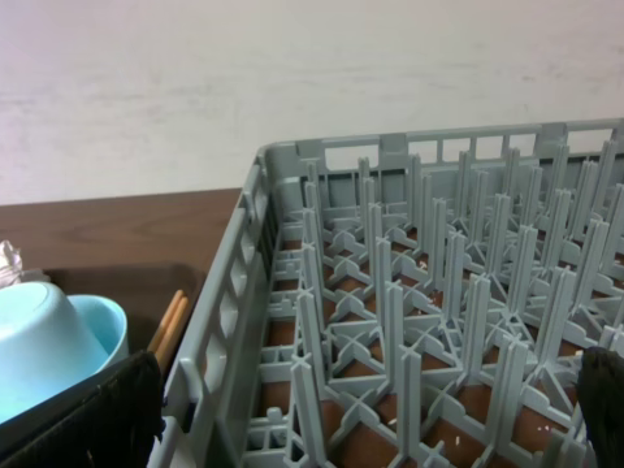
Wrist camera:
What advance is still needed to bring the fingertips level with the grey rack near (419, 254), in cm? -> 31
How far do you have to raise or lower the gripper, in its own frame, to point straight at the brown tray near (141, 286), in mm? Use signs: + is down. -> 149
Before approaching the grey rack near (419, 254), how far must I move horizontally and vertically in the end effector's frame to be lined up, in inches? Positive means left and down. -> (-2, 5)
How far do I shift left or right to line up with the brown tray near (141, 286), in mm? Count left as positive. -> 219
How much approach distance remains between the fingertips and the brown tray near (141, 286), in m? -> 0.28
